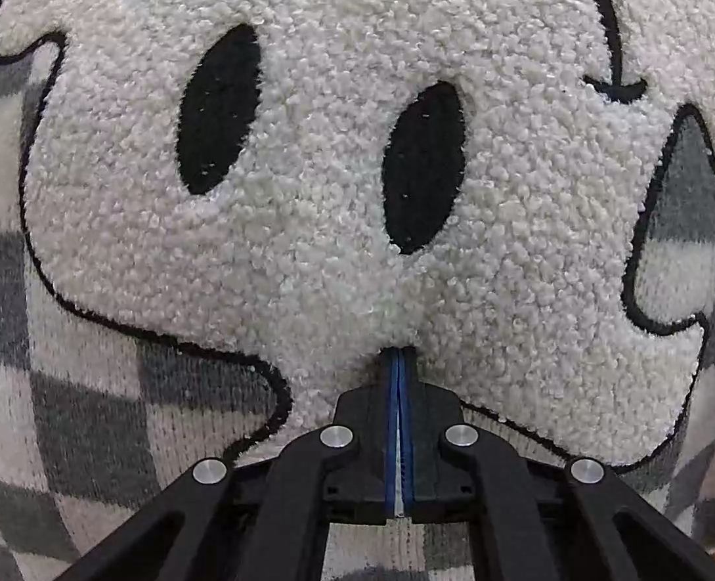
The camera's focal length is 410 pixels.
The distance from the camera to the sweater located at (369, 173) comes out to 10.8 centimetres.
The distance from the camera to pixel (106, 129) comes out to 10.0 centimetres.
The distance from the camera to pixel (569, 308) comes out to 11.2 centimetres.
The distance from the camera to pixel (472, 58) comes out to 9.8 centimetres.
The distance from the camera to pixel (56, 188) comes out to 10.4 centimetres.
